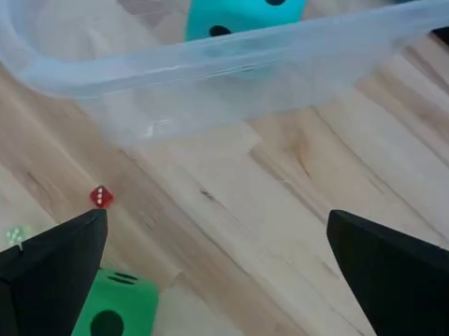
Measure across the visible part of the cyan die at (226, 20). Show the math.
Actual size ≈ 7.9 cm
Endpoints: (187, 20), (297, 20)
Size in the image = 297 - 187 = 110 px
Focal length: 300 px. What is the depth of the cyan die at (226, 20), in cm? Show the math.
Depth = focal length * actual size / size in the image = 300 * 7.9 / 110 = 21.5 cm
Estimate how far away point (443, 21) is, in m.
0.14
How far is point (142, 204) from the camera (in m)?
0.25
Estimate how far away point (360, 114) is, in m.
0.29
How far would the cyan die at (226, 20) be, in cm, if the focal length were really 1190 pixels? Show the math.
Depth = focal length * actual size / size in the image = 1190 * 7.9 / 110 = 85.5 cm
